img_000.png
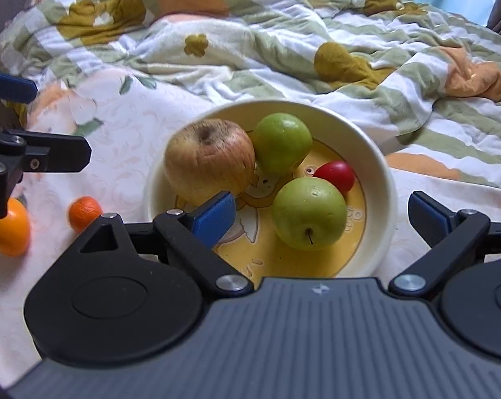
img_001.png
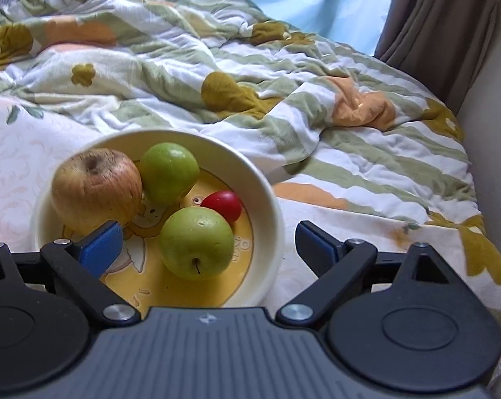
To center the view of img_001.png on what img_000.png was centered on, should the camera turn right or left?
Left.
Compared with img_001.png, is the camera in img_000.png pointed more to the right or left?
Left.
